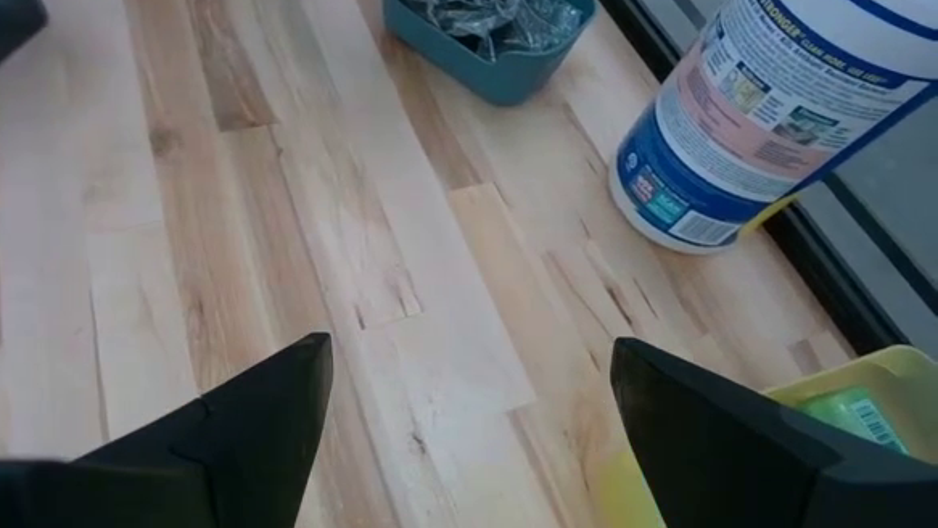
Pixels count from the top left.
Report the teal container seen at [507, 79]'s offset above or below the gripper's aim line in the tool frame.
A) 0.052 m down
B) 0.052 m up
B
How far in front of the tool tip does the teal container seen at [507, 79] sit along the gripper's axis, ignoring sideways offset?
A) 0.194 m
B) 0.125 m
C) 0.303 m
C
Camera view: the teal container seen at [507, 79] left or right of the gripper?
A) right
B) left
A
